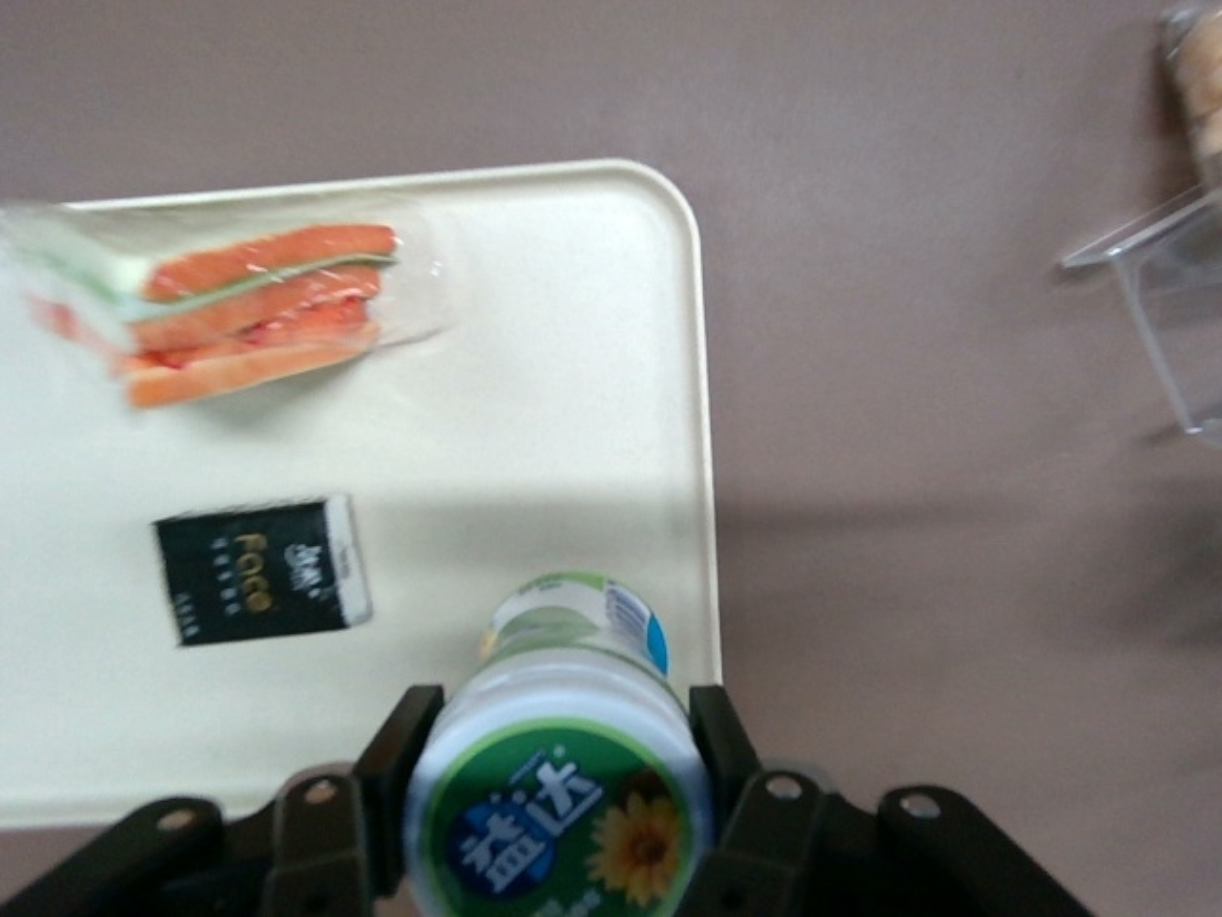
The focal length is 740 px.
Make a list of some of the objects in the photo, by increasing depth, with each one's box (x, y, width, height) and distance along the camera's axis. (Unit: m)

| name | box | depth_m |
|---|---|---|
| plastic-wrapped sandwich | [4, 193, 395, 214] | 0.220 |
| black small box | [155, 495, 217, 151] | 0.290 |
| clear plastic container | [1062, 189, 160, 256] | 0.290 |
| white tray | [0, 160, 720, 665] | 0.307 |

